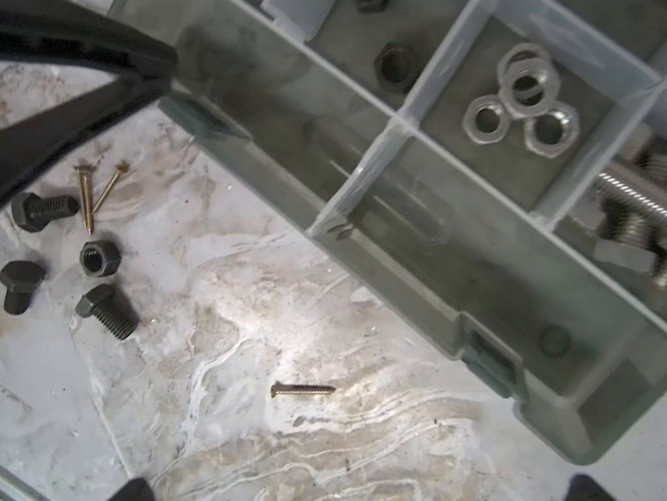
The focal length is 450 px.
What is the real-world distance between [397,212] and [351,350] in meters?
0.081

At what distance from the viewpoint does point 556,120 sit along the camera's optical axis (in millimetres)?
208

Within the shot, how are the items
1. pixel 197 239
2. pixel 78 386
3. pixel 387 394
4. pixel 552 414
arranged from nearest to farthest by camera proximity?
pixel 552 414 → pixel 387 394 → pixel 197 239 → pixel 78 386

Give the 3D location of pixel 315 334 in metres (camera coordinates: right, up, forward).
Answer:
(-0.010, -0.047, 0.267)

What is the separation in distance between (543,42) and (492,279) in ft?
0.358

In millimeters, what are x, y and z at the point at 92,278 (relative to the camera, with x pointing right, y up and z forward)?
(-161, -17, 311)

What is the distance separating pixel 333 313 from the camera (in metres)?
0.261

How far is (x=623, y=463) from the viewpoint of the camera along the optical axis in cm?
22.3

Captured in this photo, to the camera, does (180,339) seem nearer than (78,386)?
Yes

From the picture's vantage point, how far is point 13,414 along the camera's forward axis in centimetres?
35.1

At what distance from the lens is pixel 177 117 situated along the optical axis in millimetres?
222

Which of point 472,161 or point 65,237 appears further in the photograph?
point 65,237

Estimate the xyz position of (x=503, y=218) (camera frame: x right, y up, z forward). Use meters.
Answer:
(0.088, 0.016, 0.225)

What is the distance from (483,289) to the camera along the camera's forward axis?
0.763ft

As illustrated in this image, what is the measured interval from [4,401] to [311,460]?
245 millimetres

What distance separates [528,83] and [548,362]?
0.432ft

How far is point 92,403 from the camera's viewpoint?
0.326 meters

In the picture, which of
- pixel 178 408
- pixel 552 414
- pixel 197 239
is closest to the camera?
pixel 552 414

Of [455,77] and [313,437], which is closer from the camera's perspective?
[455,77]

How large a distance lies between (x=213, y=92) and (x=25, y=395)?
0.842 ft

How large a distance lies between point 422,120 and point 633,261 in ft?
0.380

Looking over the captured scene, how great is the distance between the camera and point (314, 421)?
274mm

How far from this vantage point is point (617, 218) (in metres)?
0.198
